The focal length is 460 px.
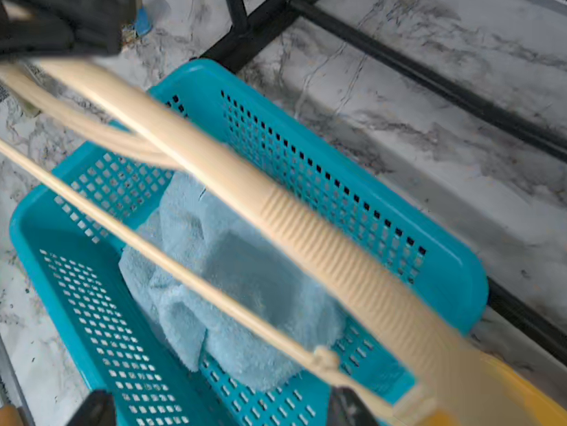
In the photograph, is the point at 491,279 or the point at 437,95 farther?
the point at 437,95

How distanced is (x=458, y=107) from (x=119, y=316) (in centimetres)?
42.0

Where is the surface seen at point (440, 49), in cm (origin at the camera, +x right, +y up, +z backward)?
(18.9, 19.1, -58.0)

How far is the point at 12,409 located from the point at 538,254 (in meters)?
0.51

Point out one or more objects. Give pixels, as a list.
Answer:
- bare hanger (322,241)

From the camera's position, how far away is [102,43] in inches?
4.43

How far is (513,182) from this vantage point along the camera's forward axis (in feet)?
1.60

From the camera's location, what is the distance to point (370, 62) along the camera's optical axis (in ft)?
1.92

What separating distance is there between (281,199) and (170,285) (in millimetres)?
337

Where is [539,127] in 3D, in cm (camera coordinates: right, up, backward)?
(25.4, 8.4, -49.8)

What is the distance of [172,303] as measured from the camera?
403 mm

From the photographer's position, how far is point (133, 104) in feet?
0.39

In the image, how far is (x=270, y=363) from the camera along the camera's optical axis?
0.40 metres

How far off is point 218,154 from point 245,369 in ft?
1.01

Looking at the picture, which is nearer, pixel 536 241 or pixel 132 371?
pixel 132 371

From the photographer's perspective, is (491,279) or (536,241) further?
(536,241)

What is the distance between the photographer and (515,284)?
0.45m

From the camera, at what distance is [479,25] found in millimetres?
587
